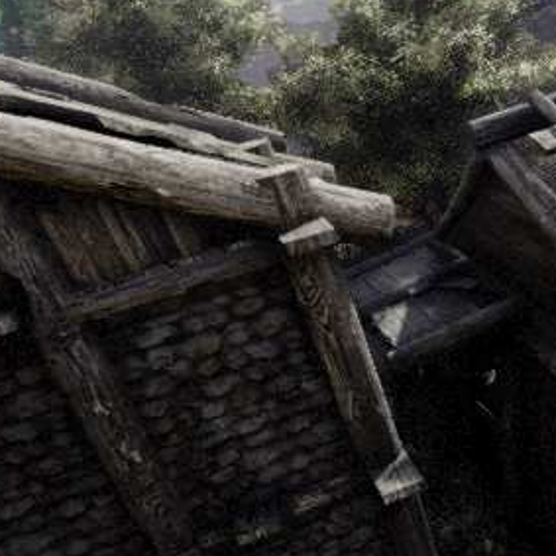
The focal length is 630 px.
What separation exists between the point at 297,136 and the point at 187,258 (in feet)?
78.9

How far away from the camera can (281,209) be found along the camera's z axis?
20.3 feet

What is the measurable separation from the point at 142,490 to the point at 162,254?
2.42 meters

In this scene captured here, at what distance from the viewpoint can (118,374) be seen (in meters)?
6.54

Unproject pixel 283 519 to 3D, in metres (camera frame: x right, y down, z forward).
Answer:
(0.08, 2.77, 7.04)

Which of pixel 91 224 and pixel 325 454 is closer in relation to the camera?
pixel 91 224

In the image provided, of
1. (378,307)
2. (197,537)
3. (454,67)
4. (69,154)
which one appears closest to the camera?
(69,154)

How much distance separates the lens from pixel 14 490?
6.70 m

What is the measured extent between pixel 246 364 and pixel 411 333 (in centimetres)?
451

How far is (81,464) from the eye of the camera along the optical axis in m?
6.71

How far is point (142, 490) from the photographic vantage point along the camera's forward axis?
6656 mm

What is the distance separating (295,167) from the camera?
619 cm

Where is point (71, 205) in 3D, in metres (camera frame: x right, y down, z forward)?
(-1.72, -0.59, 6.15)

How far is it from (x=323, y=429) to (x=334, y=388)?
56 centimetres

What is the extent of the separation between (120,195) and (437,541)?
8775mm

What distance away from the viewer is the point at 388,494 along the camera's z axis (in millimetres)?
6450

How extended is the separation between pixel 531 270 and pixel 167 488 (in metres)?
5.88

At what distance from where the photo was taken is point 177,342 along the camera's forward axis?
6530mm

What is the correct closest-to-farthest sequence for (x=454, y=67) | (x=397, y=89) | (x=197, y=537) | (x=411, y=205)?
(x=197, y=537)
(x=454, y=67)
(x=397, y=89)
(x=411, y=205)

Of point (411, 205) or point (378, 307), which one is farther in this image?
point (411, 205)

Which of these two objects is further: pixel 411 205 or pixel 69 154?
pixel 411 205

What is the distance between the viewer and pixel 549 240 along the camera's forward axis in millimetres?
7821

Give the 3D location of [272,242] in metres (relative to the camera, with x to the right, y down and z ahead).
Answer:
(-0.01, -0.31, 6.34)
